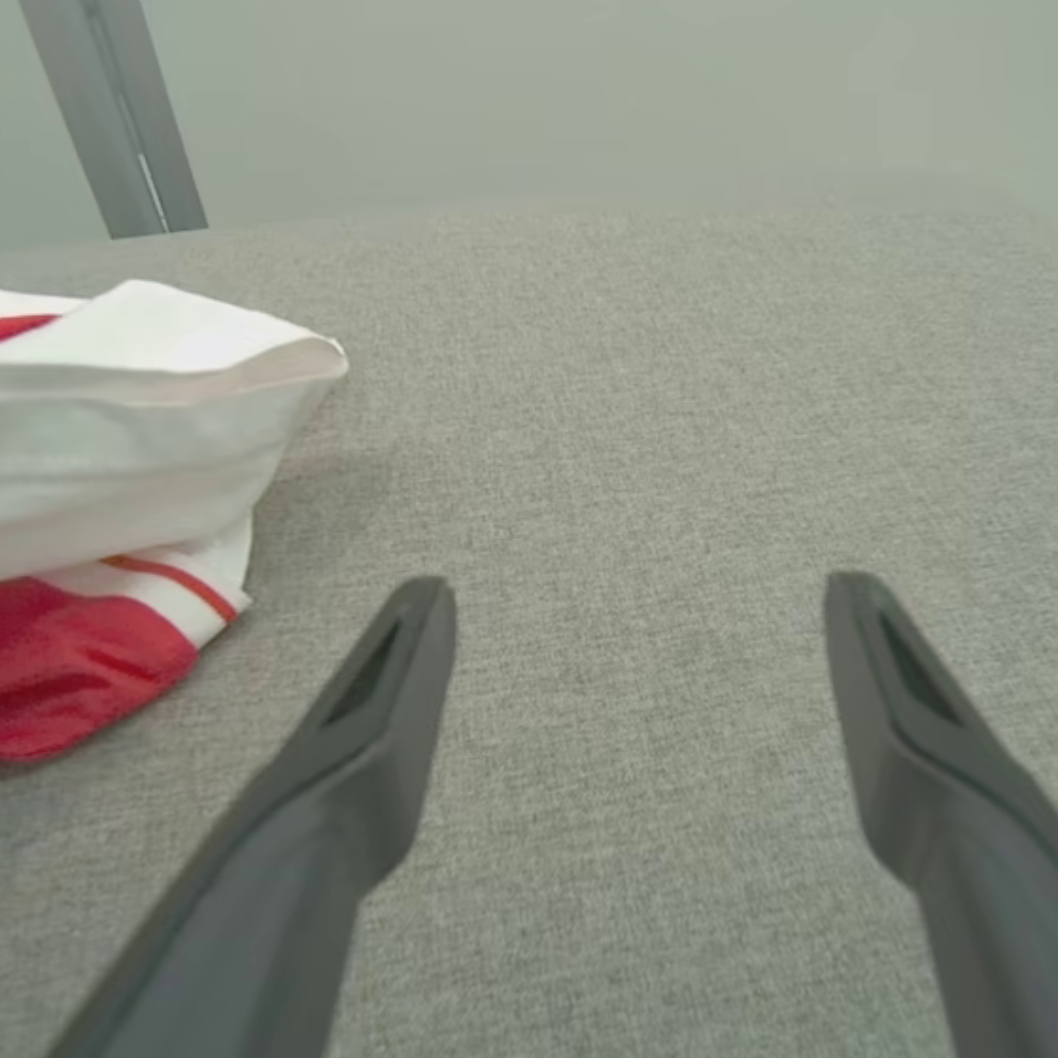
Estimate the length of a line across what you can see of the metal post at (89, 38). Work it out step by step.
True span ≈ 7.3 cm
Opposite edges: (41, 55), (145, 20)
Span in pixels = √((145 - 41)² + (55 - 20)²) = 110 px
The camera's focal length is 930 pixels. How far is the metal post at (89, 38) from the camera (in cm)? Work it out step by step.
Depth = focal length × true span / span in pixels = 930 × 7.3 / 110 = 61.7 cm
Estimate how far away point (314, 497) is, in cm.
24.7
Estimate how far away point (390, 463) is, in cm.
25.8
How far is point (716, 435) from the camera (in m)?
0.269
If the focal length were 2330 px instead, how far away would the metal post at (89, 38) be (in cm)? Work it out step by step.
Depth = focal length × true span / span in pixels = 2330 × 7.3 / 110 = 154.6 cm
